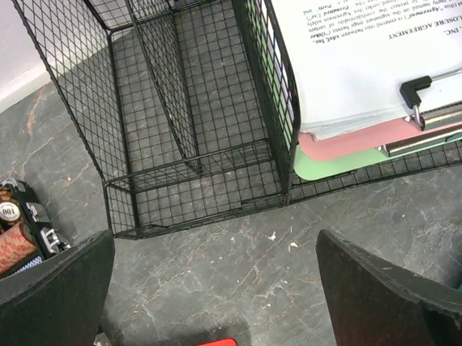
Q: Which side would I find the white sticker seen at (7, 208) on relative to my fingers, left or right?
A: left
